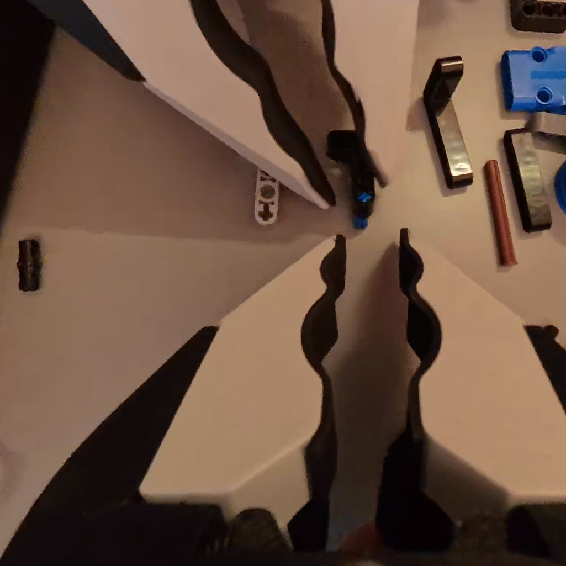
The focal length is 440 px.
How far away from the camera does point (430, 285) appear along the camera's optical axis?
0.334 feet

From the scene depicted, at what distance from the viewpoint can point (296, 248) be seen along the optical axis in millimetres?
157

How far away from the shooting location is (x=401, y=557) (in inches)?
1.98

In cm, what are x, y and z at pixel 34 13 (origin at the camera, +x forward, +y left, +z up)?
(16.7, 7.8, 8.9)

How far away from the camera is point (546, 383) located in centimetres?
7.2

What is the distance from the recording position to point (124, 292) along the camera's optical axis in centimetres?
16.0

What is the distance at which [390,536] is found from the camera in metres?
0.14

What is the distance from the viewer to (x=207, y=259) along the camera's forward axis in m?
0.16

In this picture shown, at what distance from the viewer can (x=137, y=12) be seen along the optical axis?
0.331ft

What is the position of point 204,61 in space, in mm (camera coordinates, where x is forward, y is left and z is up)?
(107, 16, 50)

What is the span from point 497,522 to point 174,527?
4.3cm

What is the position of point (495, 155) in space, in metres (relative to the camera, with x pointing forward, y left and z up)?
(0.154, -0.081, 0.048)

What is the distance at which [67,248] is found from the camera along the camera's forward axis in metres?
0.16
